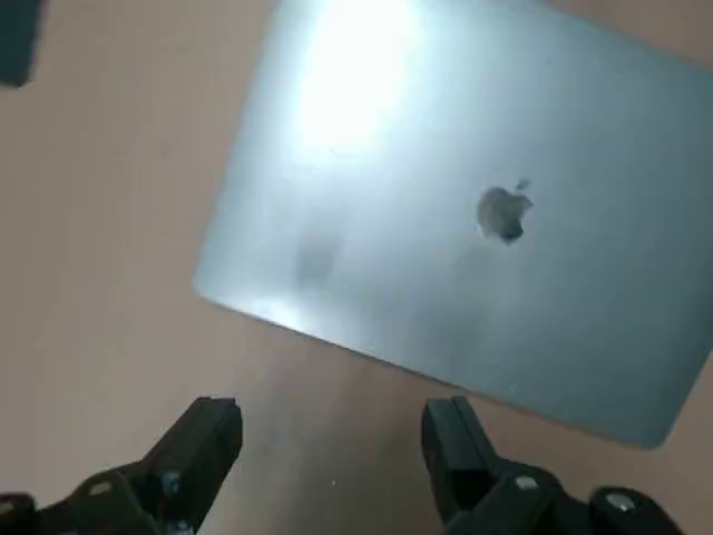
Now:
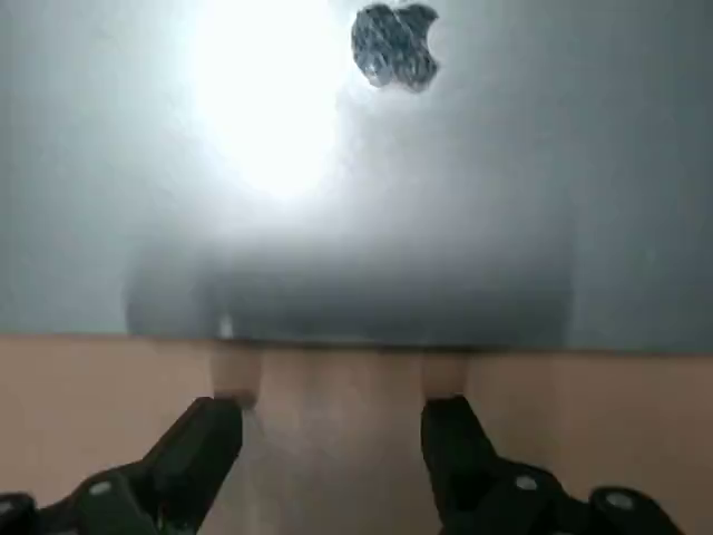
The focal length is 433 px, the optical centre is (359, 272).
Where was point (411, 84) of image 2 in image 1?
[504, 238]
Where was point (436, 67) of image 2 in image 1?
[522, 232]
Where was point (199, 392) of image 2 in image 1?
[312, 372]
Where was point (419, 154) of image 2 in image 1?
[493, 276]
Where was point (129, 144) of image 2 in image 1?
[325, 216]
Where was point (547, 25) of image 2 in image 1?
[593, 226]
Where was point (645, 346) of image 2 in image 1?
[586, 428]
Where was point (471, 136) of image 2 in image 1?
[526, 275]
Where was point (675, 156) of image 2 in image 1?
[641, 324]
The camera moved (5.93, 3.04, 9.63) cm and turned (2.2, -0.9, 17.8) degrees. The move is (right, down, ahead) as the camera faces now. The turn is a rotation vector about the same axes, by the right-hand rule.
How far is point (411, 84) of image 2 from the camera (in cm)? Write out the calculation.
Match in image 1: (504, 238)
Lens distortion: small
Corrected for the turn = (504, 238) rotated by (-2.2, 0.9, -17.8) degrees = (496, 211)
Disparity in y = 211 − 84 = 127 px
Pixels from centre = 211 − 272 = -61 px
Depth = (focal length × move down − pixels from centre × move ahead) / disparity = (433 × 3.04 − (-61) × 9.63) / 127 = (1316.32 − (-587.43)) / 127 = 1903.75 / 127 = 15.0 cm
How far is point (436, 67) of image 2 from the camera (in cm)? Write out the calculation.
Match in image 1: (522, 232)
Lens distortion: small
Corrected for the turn = (522, 232) rotated by (-2.2, 0.9, -17.8) degrees = (511, 199)
Disparity in y = 199 − 67 = 132 px
Pixels from centre = 199 − 272 = -73 px
Depth = (focal length × move down − pixels from centre × move ahead) / disparity = (433 × 3.04 − (-73) × 9.63) / 132 = (1316.32 − (-702.99)) / 132 = 2019.31 / 132 = 15.3 cm
